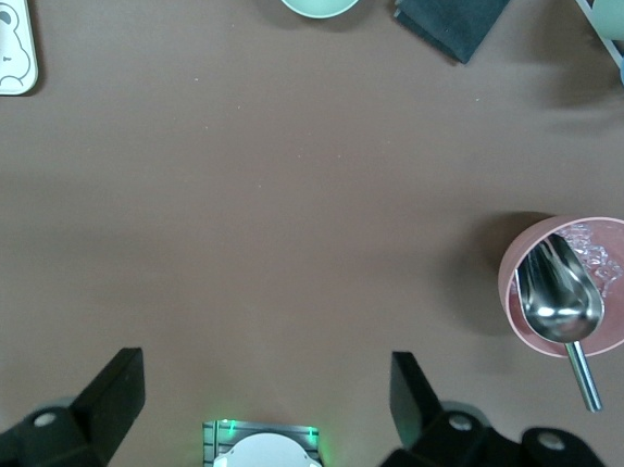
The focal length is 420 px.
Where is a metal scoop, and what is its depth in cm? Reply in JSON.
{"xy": [562, 306], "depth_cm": 55.7}
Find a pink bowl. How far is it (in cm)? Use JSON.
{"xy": [620, 238], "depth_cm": 56.6}
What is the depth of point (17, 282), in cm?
64.0
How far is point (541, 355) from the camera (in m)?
0.667
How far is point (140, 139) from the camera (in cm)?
57.9
